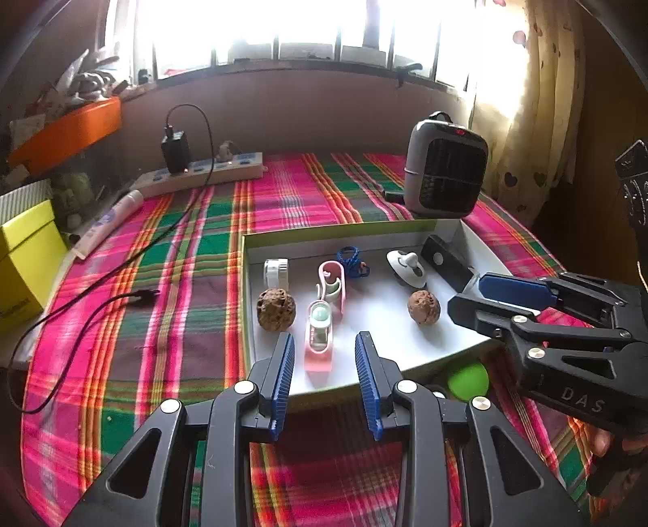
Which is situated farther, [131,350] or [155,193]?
[155,193]

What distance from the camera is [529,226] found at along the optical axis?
2.308ft

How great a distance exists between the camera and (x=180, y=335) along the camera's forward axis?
0.565 feet

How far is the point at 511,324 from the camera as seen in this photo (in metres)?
0.09

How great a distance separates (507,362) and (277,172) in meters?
0.43

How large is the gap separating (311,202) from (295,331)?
20.2cm

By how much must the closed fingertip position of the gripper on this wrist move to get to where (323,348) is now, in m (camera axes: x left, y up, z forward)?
(0.000, -0.011, 0.023)

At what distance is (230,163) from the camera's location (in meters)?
0.38

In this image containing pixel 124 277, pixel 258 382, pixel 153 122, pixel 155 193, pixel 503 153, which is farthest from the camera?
pixel 503 153

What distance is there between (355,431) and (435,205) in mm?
287

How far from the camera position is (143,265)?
0.745 ft

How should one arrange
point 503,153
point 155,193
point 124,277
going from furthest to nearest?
1. point 503,153
2. point 155,193
3. point 124,277

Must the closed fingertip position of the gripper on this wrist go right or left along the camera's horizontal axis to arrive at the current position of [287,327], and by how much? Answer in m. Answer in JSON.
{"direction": "left", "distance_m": 0.026}

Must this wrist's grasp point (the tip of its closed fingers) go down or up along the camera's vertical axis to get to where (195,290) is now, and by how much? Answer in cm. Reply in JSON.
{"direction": "up", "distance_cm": 2.1}

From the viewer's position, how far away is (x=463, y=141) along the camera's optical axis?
9.73 inches

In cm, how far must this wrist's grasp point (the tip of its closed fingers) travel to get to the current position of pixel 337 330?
5.9

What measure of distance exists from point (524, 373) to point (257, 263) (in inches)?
8.78

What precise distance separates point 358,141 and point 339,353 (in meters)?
0.54

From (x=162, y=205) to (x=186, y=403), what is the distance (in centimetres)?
32.1

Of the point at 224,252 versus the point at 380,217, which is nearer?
the point at 224,252

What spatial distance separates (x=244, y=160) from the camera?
386 millimetres

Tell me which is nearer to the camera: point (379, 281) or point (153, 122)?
point (379, 281)

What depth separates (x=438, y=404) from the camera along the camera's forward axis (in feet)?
0.22

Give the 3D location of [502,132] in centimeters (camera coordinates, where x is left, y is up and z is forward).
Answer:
(-54.2, 43.3, 52.0)

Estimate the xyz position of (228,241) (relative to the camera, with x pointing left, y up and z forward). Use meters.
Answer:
(0.105, 0.037, 0.259)

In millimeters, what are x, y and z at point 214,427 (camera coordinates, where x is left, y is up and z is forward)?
(31, -43, 56)

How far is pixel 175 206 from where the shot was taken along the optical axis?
323 mm
